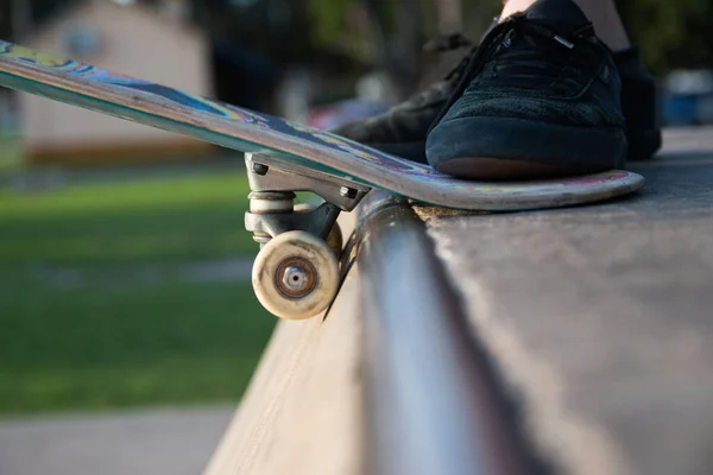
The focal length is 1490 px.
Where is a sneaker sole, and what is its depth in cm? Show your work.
Pixel: (523, 149)
Opposite edges: (426, 149), (625, 151)
Apparent size = √((625 - 426)² + (151 - 149)²) = 199 px
Physical size ≈ 13.0 cm
Depth = focal length · physical size / apparent size = 1490 · 13.0 / 199 = 97.3 cm
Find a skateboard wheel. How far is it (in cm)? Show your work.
Pixel: (295, 276)
Opposite edges: (285, 318), (305, 233)
Apparent size = √((305 - 285)² + (318 - 233)²) = 87 px
Physical size ≈ 5.1 cm
Depth = focal length · physical size / apparent size = 1490 · 5.1 / 87 = 87.3 cm
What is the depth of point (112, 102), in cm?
89.1
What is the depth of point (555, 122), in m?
0.99
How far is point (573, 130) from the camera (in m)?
1.00
